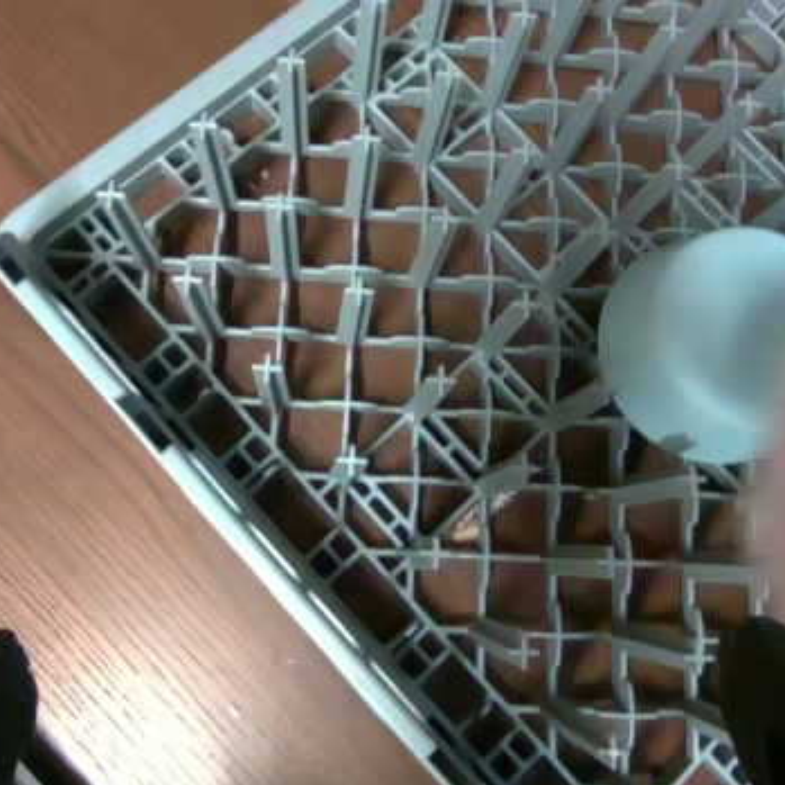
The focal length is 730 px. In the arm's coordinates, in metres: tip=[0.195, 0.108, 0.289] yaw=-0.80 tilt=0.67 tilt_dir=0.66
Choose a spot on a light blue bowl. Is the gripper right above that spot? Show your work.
Light blue bowl: pixel (716, 302)
Spot straight below the gripper: (314, 596)
Offset right in the picture ≈ 0.178 m
Offset up in the picture ≈ 0.131 m
Picture right, in the arm's axes = (cos(yaw), sin(yaw)) = (cos(-0.80), sin(-0.80)) = (0.697, -0.717)
Picture up, in the arm's axes = (-sin(yaw), cos(yaw)) = (0.717, 0.697)
Move = offset right × picture right + offset up × picture up = 0.178 × (0.697, -0.717) + 0.131 × (0.717, 0.697) = (0.218, -0.036) m
Target = tip + move = (0.195, 0.108) + (0.218, -0.036) = (0.413, 0.072) m
Distance to move = √(0.218² + (-0.036)²) = 0.221 m
Lined up (within 0.02 m)? 0.221 ≥ 0.02, so no
